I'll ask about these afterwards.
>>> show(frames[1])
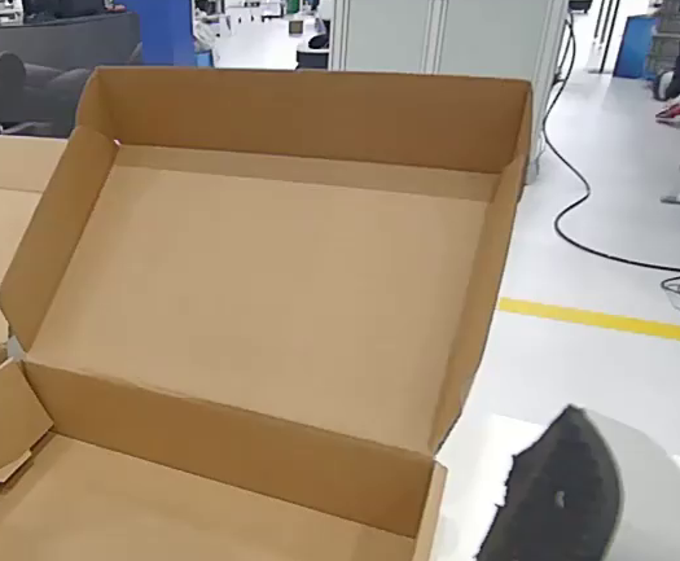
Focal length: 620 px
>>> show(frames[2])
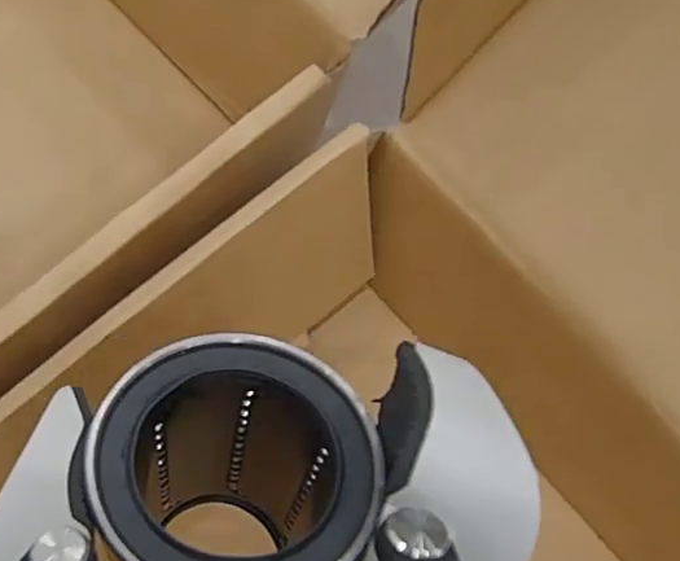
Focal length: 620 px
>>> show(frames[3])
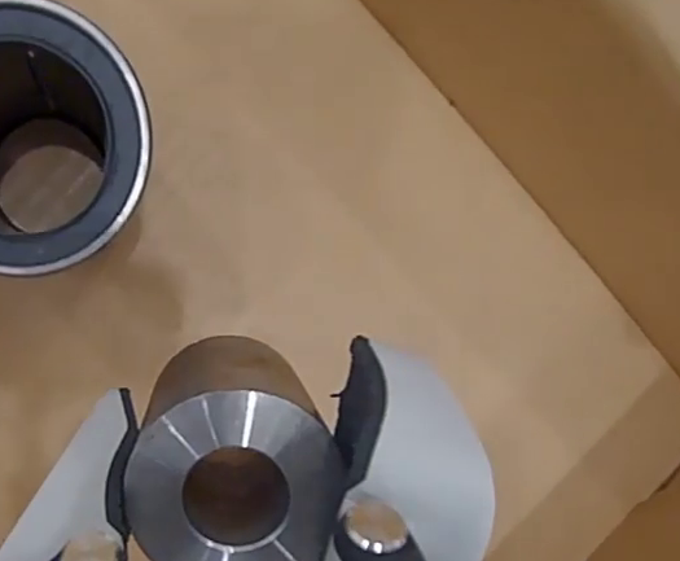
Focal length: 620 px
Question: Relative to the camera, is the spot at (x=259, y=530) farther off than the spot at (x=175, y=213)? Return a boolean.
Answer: false

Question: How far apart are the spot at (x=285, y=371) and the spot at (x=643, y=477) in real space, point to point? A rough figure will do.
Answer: 0.2 m

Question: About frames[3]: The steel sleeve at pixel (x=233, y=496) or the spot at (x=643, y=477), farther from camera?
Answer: the spot at (x=643, y=477)

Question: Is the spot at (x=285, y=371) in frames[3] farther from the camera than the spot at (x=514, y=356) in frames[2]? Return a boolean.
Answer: false

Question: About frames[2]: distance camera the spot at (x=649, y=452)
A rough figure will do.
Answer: 0.2 m

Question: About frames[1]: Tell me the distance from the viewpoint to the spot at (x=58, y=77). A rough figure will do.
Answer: 3.6 m

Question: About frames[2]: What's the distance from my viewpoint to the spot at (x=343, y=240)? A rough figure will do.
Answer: 0.2 m

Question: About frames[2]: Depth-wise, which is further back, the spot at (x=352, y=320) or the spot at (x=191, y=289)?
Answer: the spot at (x=352, y=320)

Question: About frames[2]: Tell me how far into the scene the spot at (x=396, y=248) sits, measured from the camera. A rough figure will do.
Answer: 0.2 m

